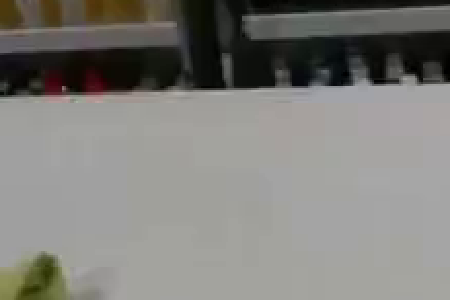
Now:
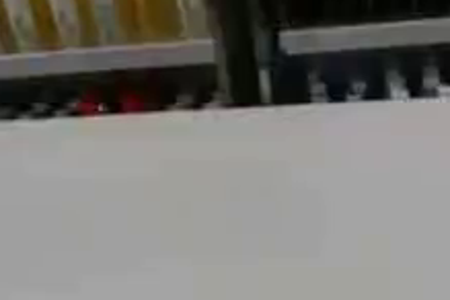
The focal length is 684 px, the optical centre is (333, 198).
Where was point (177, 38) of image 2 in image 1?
[140, 20]
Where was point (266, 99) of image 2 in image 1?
[229, 83]
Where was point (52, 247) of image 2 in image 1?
[0, 224]
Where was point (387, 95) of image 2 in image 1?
[351, 83]
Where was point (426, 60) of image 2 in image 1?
[389, 49]
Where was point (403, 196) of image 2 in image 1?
[351, 180]
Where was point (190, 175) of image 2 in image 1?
[142, 156]
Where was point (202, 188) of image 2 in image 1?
[154, 168]
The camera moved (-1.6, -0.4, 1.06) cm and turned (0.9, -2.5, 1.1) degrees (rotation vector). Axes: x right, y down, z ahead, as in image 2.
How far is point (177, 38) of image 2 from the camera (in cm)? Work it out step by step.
Match in image 1: (140, 20)
Lens distortion: small
Without the rotation = (140, 20) rotated by (-0.9, 2.5, -1.1) degrees = (169, 37)
Parallax in x = 169 - 177 = -8 px, too small to triangulate
Estimated depth ≈ 117.5 cm
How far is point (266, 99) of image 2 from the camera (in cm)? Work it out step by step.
Match in image 1: (229, 83)
Lens distortion: small
Without the rotation = (229, 83) rotated by (-0.9, 2.5, -1.1) degrees = (258, 96)
Parallax in x = 258 - 266 = -8 px, too small to triangulate
Estimated depth ≈ 111.1 cm
